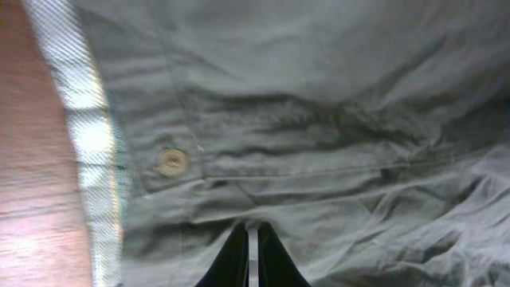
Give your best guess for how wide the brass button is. 1.8 cm.
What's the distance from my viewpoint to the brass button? 17.1 cm.
